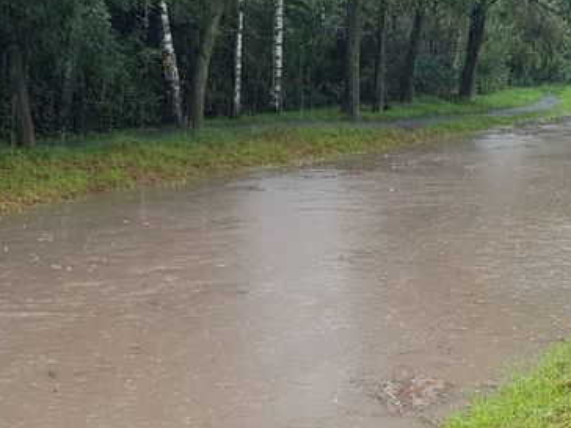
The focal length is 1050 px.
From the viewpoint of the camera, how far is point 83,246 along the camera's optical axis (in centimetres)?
1472

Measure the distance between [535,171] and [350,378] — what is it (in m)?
15.1

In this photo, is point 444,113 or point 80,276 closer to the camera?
point 80,276

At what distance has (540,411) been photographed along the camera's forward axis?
22.6ft

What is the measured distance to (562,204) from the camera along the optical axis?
57.8ft

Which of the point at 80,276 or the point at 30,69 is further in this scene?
the point at 30,69

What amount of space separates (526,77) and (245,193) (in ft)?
98.5

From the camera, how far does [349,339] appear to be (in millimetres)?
9478

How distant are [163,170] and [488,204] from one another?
7.18 m

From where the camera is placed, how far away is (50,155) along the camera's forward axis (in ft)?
68.0

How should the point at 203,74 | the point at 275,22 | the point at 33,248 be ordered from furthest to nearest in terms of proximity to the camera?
the point at 275,22 > the point at 203,74 > the point at 33,248

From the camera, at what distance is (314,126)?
93.0 ft

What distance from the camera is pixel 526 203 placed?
1789 cm

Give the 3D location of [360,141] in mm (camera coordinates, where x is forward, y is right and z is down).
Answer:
(27437, 1968, -1865)

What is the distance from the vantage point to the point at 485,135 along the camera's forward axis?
102 ft

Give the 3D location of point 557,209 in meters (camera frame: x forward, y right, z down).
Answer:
(17.11, 4.52, -0.08)

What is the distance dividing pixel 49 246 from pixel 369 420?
8.41 meters

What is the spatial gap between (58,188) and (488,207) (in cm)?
771

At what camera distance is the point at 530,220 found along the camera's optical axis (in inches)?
632

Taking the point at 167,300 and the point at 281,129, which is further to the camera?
the point at 281,129

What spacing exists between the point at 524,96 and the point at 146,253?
30503mm

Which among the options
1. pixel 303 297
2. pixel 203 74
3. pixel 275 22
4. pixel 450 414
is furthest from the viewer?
pixel 275 22

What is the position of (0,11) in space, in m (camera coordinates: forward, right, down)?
(20.07, -5.17, -3.67)
